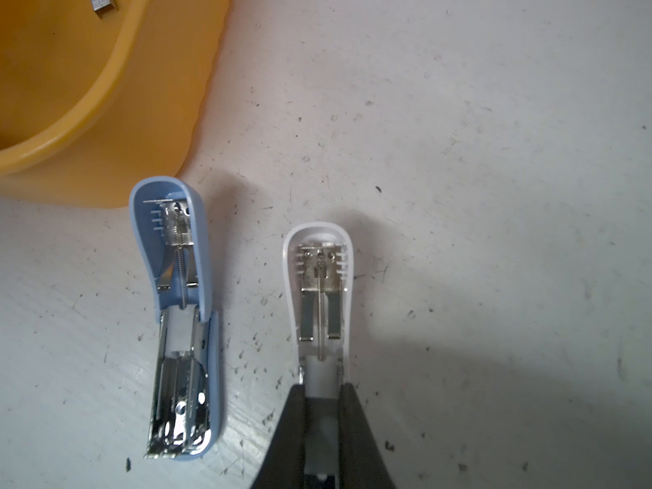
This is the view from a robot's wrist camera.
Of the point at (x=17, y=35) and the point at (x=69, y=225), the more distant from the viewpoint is the point at (x=17, y=35).
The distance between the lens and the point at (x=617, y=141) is 0.15 m.
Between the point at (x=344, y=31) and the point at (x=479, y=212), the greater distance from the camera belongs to the point at (x=344, y=31).
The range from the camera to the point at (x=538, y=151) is 0.15 m.
